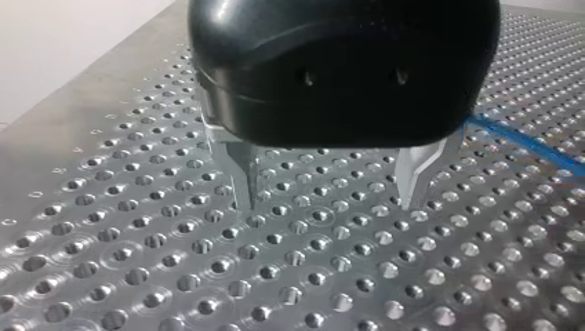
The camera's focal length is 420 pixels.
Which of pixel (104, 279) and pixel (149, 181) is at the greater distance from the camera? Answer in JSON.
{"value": "pixel (149, 181)"}
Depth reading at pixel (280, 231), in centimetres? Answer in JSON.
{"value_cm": 19.3}
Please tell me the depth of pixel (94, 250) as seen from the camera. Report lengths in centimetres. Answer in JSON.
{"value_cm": 17.3}
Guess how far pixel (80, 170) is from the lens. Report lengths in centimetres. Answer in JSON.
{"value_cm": 21.4}
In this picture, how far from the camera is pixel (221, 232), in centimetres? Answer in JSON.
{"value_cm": 18.9}
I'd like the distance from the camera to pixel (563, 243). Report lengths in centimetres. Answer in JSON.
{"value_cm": 20.6}
